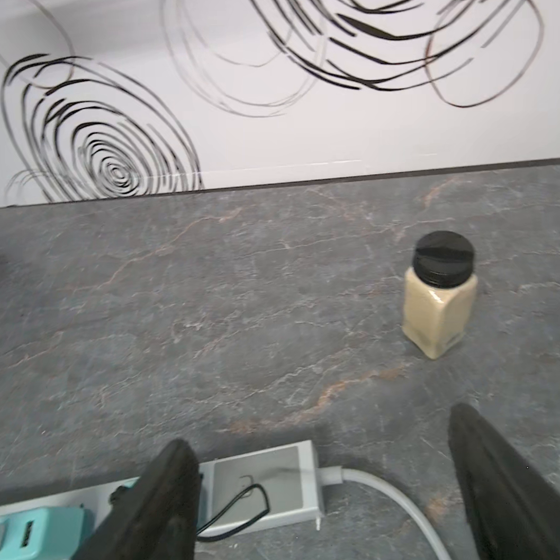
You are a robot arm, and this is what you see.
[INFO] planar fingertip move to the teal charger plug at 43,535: 7.5 inches to the left / 6.5 inches down.
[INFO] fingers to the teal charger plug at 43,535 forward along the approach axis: 3.0 inches.
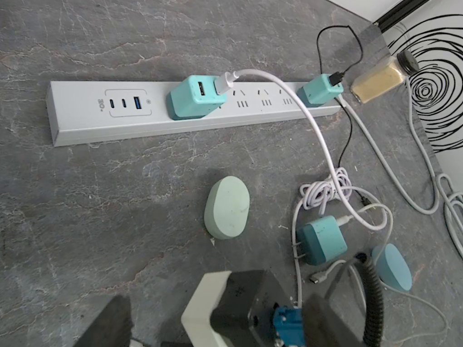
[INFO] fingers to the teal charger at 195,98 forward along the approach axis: 7.3 inches.
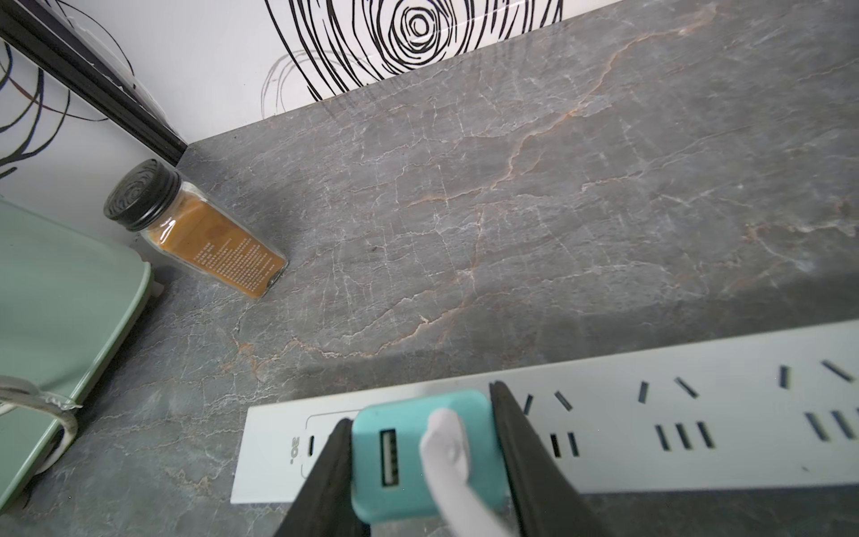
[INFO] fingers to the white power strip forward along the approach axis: 0.4 inches.
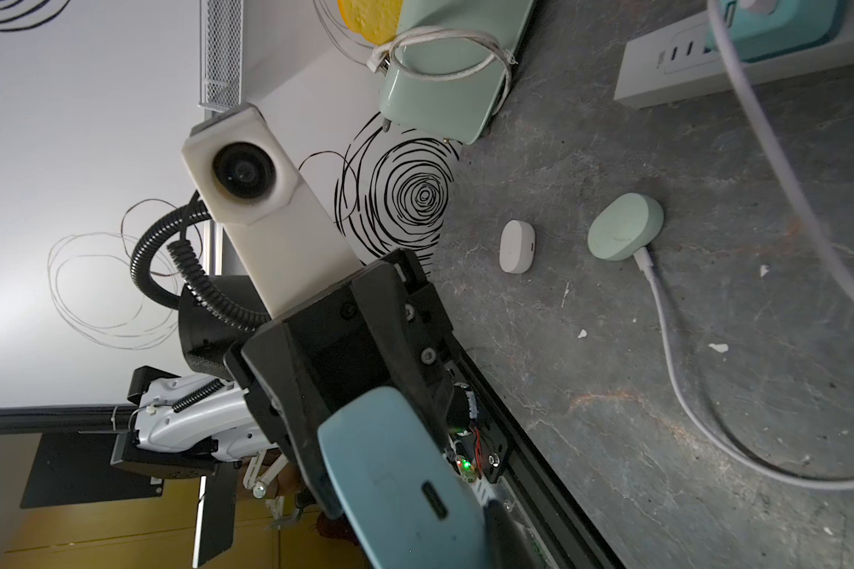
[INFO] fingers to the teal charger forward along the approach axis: 7.1 inches.
